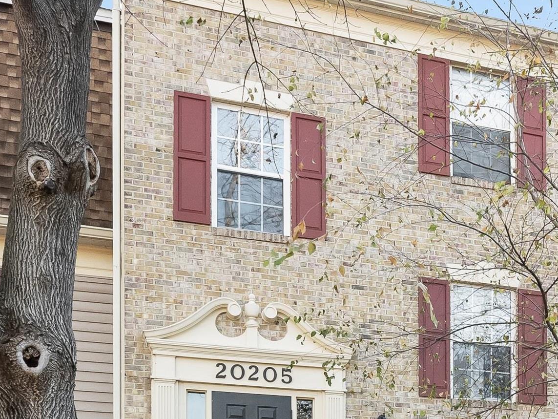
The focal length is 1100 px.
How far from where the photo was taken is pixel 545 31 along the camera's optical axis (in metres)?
11.5

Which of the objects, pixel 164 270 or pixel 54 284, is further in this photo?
pixel 164 270

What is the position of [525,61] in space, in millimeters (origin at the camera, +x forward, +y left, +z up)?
(13052, -2927, 1760)

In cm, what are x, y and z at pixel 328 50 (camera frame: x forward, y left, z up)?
(1325, -60, 190)

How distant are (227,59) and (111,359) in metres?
3.63

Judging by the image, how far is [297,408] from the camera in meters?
12.3

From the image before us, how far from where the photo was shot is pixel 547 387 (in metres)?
13.3

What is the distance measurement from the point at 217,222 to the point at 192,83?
1585 mm

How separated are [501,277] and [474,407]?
5.21 ft

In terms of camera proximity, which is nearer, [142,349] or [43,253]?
[43,253]

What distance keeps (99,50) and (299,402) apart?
4631mm

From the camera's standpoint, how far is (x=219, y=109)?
12.7 m

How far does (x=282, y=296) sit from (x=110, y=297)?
1902 mm

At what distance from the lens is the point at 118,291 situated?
463 inches

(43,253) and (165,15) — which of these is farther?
(165,15)

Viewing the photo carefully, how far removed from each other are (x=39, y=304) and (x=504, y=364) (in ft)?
28.6

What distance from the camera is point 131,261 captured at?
11852mm

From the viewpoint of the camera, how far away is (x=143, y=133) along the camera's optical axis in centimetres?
1220

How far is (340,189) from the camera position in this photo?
1289 centimetres

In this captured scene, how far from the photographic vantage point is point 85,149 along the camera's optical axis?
19.9 ft

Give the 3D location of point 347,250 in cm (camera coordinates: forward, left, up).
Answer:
(1278, -79, -47)
